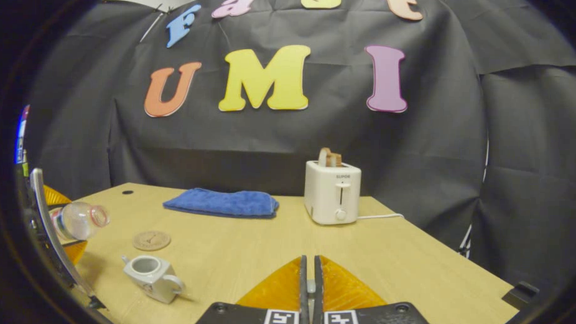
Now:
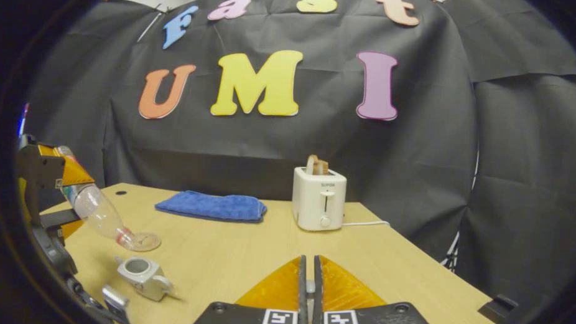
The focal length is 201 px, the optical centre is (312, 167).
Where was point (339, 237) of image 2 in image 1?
[355, 231]
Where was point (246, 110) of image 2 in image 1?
[255, 105]
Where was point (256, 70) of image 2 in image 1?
[264, 65]
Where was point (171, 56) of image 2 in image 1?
[176, 54]
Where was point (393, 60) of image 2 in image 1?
[400, 53]
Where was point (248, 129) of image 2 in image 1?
[257, 124]
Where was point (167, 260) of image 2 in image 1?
[177, 258]
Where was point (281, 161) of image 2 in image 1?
[292, 155]
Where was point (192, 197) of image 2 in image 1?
[201, 194]
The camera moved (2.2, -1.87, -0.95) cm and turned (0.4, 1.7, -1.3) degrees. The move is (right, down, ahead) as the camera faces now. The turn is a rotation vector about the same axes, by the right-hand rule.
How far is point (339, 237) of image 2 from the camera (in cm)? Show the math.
Same point in image 1: (355, 231)
Lens distortion: too large to triangulate
Depth ≈ 48.9 cm
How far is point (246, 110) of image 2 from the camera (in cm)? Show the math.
Same point in image 1: (255, 105)
Lens distortion: too large to triangulate
Depth ≈ 73.7 cm
